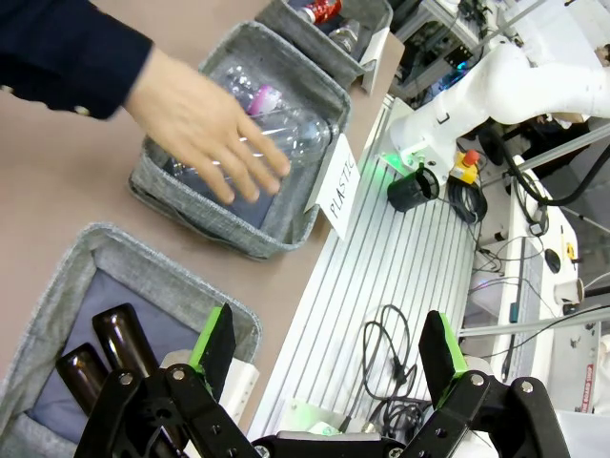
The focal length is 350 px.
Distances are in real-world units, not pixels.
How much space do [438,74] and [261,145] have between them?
2302 mm

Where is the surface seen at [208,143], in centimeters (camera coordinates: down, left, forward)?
(-8.4, 8.9, 30.5)

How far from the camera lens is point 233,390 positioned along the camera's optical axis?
0.34m

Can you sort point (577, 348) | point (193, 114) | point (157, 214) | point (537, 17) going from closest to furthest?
point (193, 114) → point (157, 214) → point (577, 348) → point (537, 17)

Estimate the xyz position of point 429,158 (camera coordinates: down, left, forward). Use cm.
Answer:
(-19.4, -32.1, 84.0)

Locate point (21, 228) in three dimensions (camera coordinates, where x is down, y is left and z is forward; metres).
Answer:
(-0.007, 0.358, 0.332)

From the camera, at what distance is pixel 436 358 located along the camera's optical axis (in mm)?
120

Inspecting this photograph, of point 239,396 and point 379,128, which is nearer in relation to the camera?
point 239,396

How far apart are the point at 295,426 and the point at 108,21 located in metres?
0.66

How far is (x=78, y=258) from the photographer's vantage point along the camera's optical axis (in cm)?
30.1

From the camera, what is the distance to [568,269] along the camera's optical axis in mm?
1053

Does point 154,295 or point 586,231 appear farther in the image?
point 586,231

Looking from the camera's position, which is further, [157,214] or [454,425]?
[157,214]

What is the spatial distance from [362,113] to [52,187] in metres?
0.56

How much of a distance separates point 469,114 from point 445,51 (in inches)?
70.16

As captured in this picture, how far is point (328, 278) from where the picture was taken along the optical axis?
68.8 centimetres

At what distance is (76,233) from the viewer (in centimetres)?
37.0

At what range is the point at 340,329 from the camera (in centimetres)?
67.5

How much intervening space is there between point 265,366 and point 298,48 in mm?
522

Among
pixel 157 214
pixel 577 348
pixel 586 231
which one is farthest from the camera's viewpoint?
pixel 586 231

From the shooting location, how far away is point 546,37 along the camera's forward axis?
148.6 centimetres

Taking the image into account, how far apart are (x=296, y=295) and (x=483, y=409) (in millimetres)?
415

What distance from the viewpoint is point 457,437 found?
7.2 cm
